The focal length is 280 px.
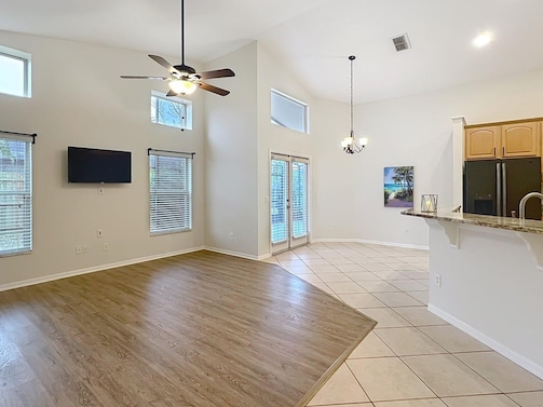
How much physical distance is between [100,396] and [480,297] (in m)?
3.13

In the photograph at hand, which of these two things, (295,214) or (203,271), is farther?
(295,214)

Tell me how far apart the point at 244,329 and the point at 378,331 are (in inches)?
50.5

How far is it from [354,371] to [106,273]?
160 inches

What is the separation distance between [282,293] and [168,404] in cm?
212

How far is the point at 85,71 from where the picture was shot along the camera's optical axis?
4391mm

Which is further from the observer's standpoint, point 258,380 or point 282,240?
point 282,240

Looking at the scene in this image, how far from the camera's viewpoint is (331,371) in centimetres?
216

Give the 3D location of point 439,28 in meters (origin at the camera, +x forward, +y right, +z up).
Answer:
(4.30, 2.57, 2.69)

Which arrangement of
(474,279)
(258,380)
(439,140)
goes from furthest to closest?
(439,140)
(474,279)
(258,380)

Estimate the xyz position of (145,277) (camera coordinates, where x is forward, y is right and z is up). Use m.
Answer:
(4.31, -1.97, -1.15)

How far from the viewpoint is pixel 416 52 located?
4921mm

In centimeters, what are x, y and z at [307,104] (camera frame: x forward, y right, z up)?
(683, 86, 246)

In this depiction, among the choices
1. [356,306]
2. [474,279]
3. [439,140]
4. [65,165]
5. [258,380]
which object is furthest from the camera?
[439,140]

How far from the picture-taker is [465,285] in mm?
2798

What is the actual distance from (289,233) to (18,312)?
4.64 m

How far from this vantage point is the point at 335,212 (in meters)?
7.31

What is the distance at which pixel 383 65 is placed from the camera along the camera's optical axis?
5365 millimetres

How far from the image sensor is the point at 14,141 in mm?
3765

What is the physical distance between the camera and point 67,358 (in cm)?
226

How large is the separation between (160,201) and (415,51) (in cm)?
544

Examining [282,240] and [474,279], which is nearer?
[474,279]

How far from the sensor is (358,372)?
2.16 metres
